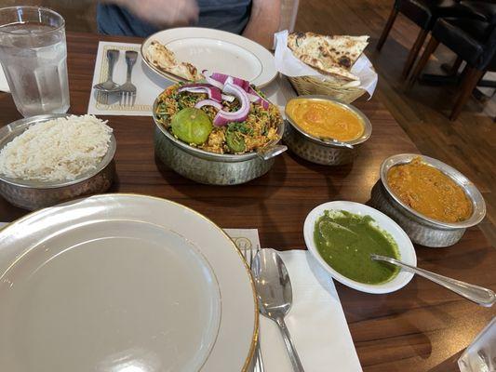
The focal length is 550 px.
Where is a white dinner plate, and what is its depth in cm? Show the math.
Position in the image: (216, 54)
Edge pixels: (146, 39), (274, 66)
Apparent size = √((274 − 146)² + (66 − 39)²) = 131 px
True size ≈ 22.0 cm
Depth = focal length × true size ÷ apparent size = 550 × 22.0 ÷ 131 = 92.4 cm
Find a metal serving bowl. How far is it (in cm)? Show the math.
Position in the image: (213, 161)
Edge pixels: (155, 151), (271, 166)
Apparent size = √((271 − 155)² + (166 − 151)²) = 117 px
True size ≈ 14.0 cm
Depth = focal length × true size ÷ apparent size = 550 × 14.0 ÷ 117 = 65.8 cm
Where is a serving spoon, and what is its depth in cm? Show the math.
Position in the image: (447, 283)
Edge pixels: (370, 254), (495, 300)
Apparent size = √((495 − 370)² + (300 − 254)²) = 133 px
True size ≈ 13.9 cm
Depth = focal length × true size ÷ apparent size = 550 × 13.9 ÷ 133 = 57.5 cm
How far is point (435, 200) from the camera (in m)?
0.68
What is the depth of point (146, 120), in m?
0.77
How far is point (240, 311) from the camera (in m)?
0.52
